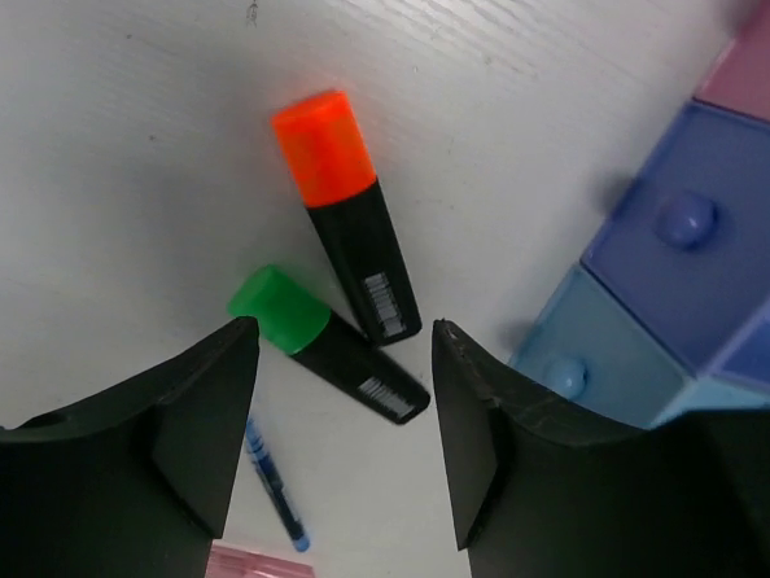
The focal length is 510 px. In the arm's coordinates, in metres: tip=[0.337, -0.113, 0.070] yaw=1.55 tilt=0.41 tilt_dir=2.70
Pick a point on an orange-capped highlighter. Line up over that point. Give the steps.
Orange-capped highlighter: pixel (320, 138)
Where the gripper would land: (325, 256)
Error right in the picture ≈ 0.000 m
Error up in the picture ≈ 0.046 m
Picture right, in the arm's axes = (cos(yaw), sin(yaw)) = (cos(1.55), sin(1.55)) = (0.021, 1.000)
Picture up, in the arm's axes = (-sin(yaw), cos(yaw)) = (-1.000, 0.021)
Move = error right · picture right + error up · picture up = 0.000 · (0.021, 1.000) + 0.046 · (-1.000, 0.021) = (-0.046, 0.001) m
Goal = tip + move = (0.337, -0.113) + (-0.046, 0.001) = (0.291, -0.112) m
Length of the move = √((-0.046)² + 0.001²) = 0.046 m
Lined up already (within 0.02 m)? 0.046 ≥ 0.02, so no
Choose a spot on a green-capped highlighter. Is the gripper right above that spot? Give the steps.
Green-capped highlighter: pixel (294, 319)
Where the gripper would land: (325, 256)
Error right in the picture ≈ -0.012 m
Error up in the picture ≈ -0.025 m
Picture right, in the arm's axes = (cos(yaw), sin(yaw)) = (cos(1.55), sin(1.55)) = (0.021, 1.000)
Picture up, in the arm's axes = (-sin(yaw), cos(yaw)) = (-1.000, 0.021)
Move = error right · picture right + error up · picture up = -0.012 · (0.021, 1.000) + (-0.025) · (-1.000, 0.021) = (0.025, -0.013) m
Goal = tip + move = (0.337, -0.113) + (0.025, -0.013) = (0.362, -0.126) m
Length of the move = √(0.025² + (-0.013)²) = 0.028 m
Lined up (within 0.02 m)? 0.028 ≥ 0.02, so no
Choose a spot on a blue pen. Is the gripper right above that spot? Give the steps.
Blue pen: pixel (257, 451)
Where the gripper would land: (325, 256)
Error right in the picture ≈ -0.036 m
Error up in the picture ≈ -0.109 m
Picture right, in the arm's axes = (cos(yaw), sin(yaw)) = (cos(1.55), sin(1.55)) = (0.021, 1.000)
Picture up, in the arm's axes = (-sin(yaw), cos(yaw)) = (-1.000, 0.021)
Move = error right · picture right + error up · picture up = -0.036 · (0.021, 1.000) + (-0.109) · (-1.000, 0.021) = (0.108, -0.038) m
Goal = tip + move = (0.337, -0.113) + (0.108, -0.038) = (0.445, -0.151) m
Length of the move = √(0.108² + (-0.038)²) = 0.114 m
Lined up (within 0.02 m)? 0.114 ≥ 0.02, so no
